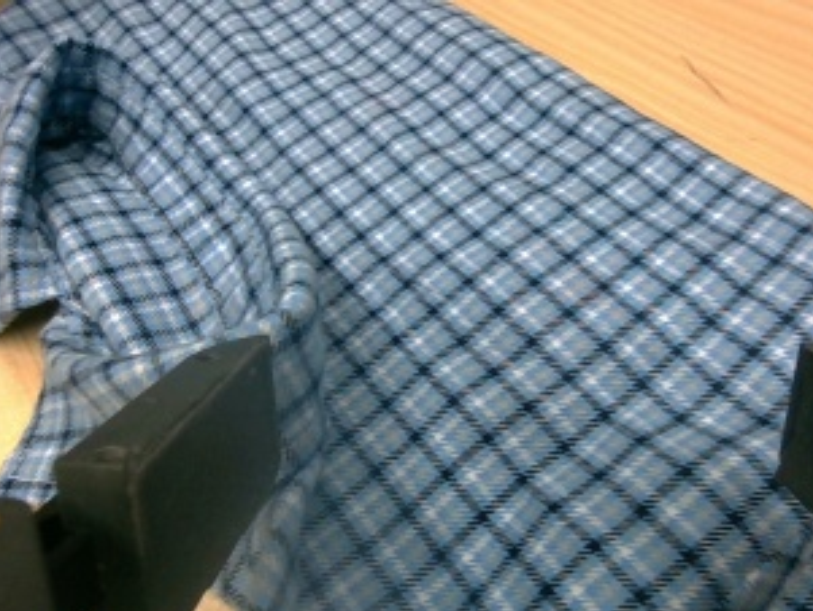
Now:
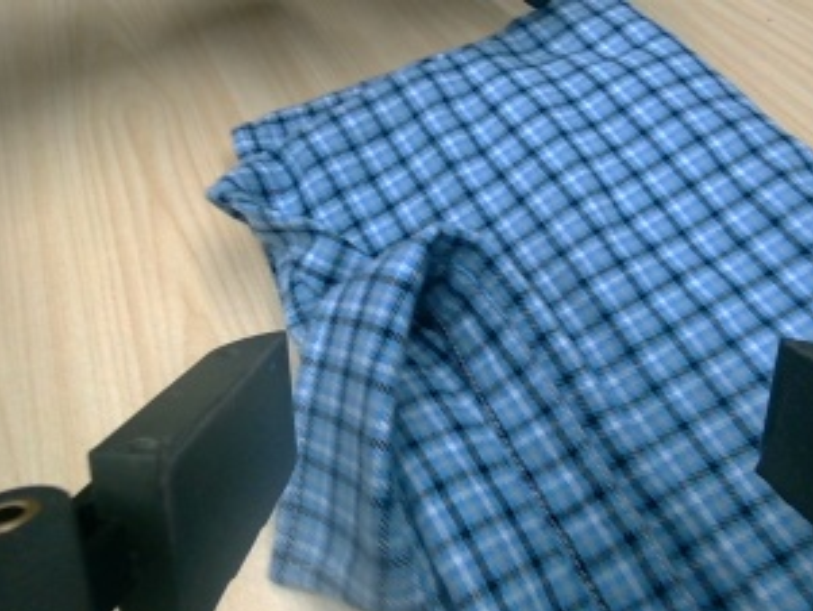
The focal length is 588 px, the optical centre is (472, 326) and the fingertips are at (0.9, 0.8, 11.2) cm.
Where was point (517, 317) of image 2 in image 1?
[150, 103]
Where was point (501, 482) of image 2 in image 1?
[156, 243]
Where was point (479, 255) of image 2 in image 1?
[114, 61]
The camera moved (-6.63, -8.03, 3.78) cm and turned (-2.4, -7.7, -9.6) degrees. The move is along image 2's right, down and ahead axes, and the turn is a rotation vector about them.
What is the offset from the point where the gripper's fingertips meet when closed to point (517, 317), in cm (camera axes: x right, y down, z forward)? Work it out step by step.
In image 1: (150, 103)
Lens distortion: small
Corrected for the turn = (150, 103) rotated by (2.4, 7.7, 9.6) degrees = (282, 46)
Parallax in y = 46 - 317 = -271 px
Pixels from centre = 46 - 326 = -280 px
Depth = (focal length · move down - pixels from centre · move ahead) / parallax = (588 · (-8.03) - (-280) · 3.78) / (-271) = (-4721.64 - (-1058.4)) / (-271) = -3663.24 / (-271) = 13.5 cm
Right of the camera = (x - centre x) · depth / focal length = (517 - 472) · 13.5 / 588 = 1.0 cm
Down from the camera = (y - centre y) · depth / focal length = (317 - 326) · 13.5 / 588 = -0.2 cm
Offset = (right, down, depth) - fingertips = (1.0, -0.2, 13.5) - (0.9, 0.8, 11.2) = (0.1, -1.0, 2.3) cm
Between the fingers? no
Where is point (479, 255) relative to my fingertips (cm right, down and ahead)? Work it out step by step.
In image 1: (114, 61)
Lens distortion: small
Corrected for the turn = (114, 61) rotated by (2.4, 7.7, 9.6) degrees = (256, 1)
Parallax in y = 1 - 255 = -254 px
Pixels from centre = 1 - 326 = -325 px
Depth = (focal length · move down - pixels from centre · move ahead) / parallax = (588 · (-8.03) - (-325) · 3.78) / (-254) = (-4721.64 - (-1228.5)) / (-254) = -3493.14 / (-254) = 13.8 cm
Right of the camera = (x - centre x) · depth / focal length = (479 - 472) · 13.8 / 588 = 0.2 cm
Down from the camera = (y - centre y) · depth / focal length = (255 - 326) · 13.8 / 588 = -1.7 cm
Offset = (right, down, depth) - fingertips = (0.2, -1.7, 13.8) - (0.9, 0.8, 11.2) = (-0.7, -2.5, 2.6) cm
Between the fingers? no
